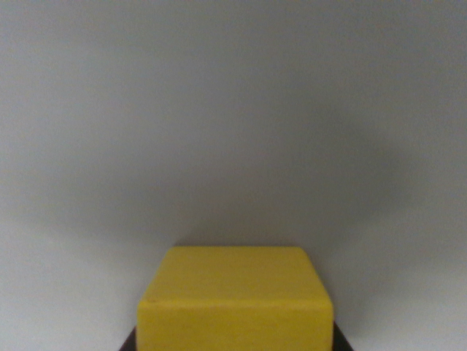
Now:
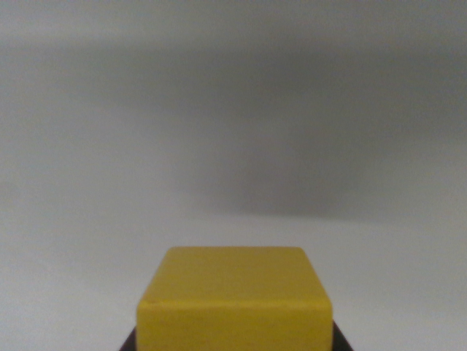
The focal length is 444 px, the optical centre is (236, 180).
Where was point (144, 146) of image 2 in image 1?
[93, 105]
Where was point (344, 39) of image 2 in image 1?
out of view
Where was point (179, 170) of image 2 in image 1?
[148, 142]
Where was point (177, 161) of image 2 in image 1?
[145, 129]
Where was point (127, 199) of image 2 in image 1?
[69, 187]
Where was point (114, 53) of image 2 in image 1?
out of view
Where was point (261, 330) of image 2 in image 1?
moved
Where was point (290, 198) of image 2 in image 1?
[316, 186]
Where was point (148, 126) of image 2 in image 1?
[99, 73]
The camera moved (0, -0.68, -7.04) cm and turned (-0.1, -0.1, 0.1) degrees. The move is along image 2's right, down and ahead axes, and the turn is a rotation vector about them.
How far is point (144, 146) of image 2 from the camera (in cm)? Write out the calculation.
Match in image 1: (93, 105)
Lens distortion: small
Without the rotation = (93, 105) rotated by (0.1, 0.1, -0.1) degrees = (94, 104)
Shift in x = 94 - 144 = -50 px
Pixels from centre = 94 - 236 = -142 px
Depth = (focal length * move right - pixels from centre * move ahead) / shift = (444 * 0 - (-142) * (-7.04)) / (-50) = (0 - 999.68) / (-50) = -999.68 / (-50) = 20.0 cm
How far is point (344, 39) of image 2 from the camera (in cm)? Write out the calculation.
Match in image 1: out of view, so can't triangulate
Depth by eye: about 19.4 cm
